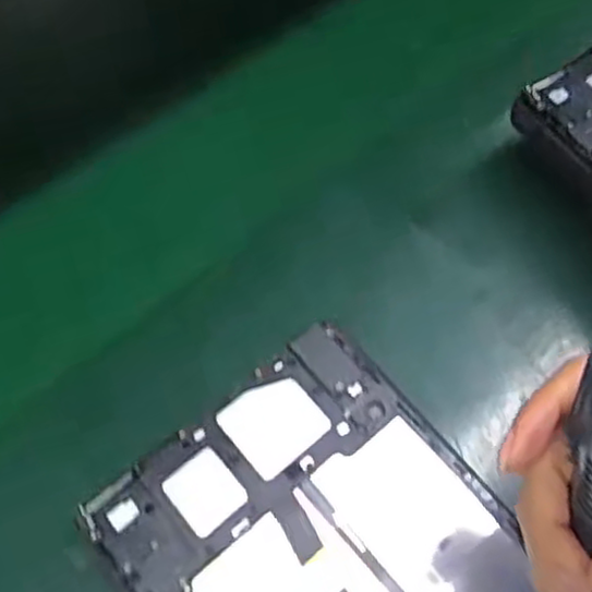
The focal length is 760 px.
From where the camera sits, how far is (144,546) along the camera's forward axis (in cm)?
36.6

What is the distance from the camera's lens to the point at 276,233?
1.516 feet

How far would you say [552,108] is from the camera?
16.18 inches

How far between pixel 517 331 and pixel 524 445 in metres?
0.183

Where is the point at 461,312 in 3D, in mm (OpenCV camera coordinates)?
(96, 8, 421)

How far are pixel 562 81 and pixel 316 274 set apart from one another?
18.2 cm

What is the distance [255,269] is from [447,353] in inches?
4.85

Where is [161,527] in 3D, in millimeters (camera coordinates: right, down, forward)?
(-58, 105, 370)

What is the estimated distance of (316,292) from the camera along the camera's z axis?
0.442m

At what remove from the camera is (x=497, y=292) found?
0.416 meters

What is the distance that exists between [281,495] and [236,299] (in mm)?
124

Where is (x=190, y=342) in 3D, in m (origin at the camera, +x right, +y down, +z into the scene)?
(-0.056, 0.025, 0.443)

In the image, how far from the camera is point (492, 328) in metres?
0.410

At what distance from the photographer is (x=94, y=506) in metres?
0.373

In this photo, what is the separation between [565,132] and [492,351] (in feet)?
0.426

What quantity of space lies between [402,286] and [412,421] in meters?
0.088

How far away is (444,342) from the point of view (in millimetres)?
418

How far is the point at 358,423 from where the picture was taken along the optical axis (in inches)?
15.14
